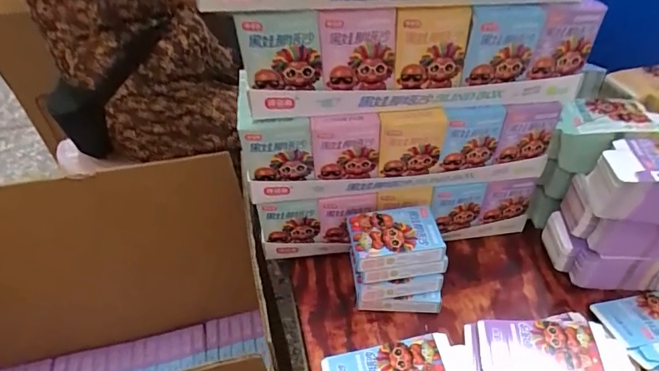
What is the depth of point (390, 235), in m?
0.47
